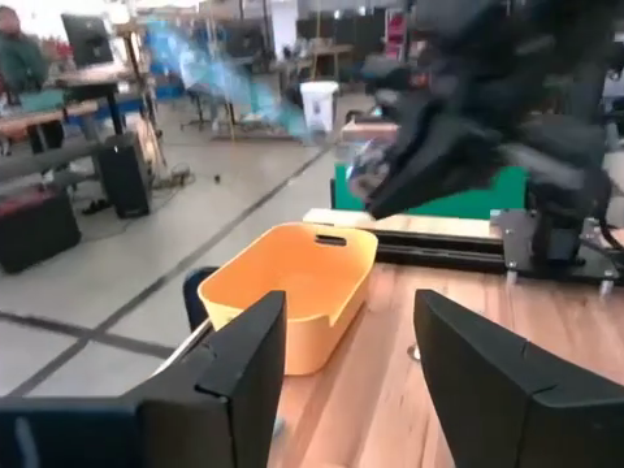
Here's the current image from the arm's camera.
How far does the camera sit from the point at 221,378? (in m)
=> 0.06 m.
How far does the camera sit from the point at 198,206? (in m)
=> 3.46 m.
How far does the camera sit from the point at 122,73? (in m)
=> 3.93 m.
